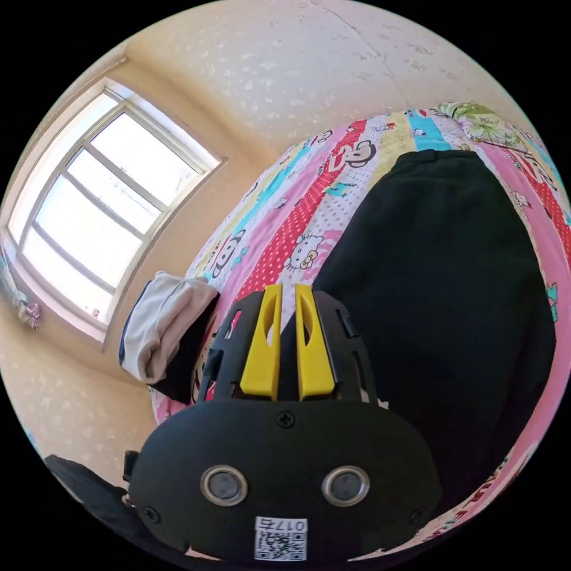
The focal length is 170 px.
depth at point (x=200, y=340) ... 0.414 metres
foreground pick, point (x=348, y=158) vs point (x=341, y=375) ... point (x=341, y=375)
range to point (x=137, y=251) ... 1.031 metres
